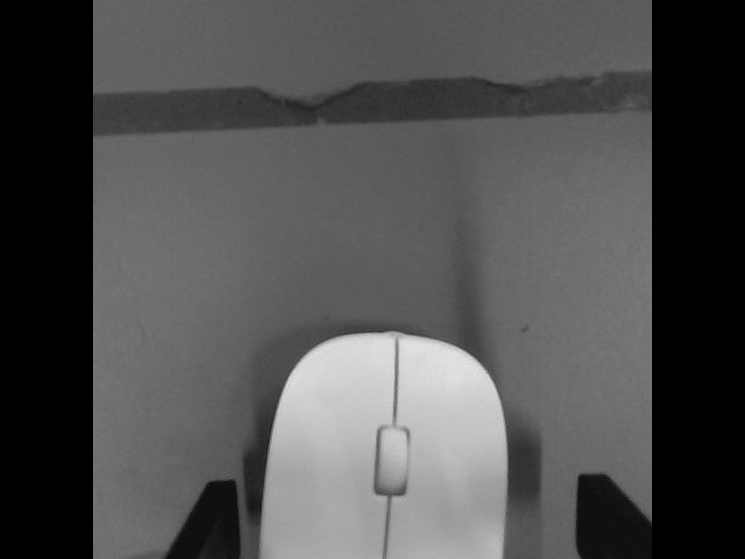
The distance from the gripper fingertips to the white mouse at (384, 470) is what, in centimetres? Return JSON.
{"value_cm": 3.4}
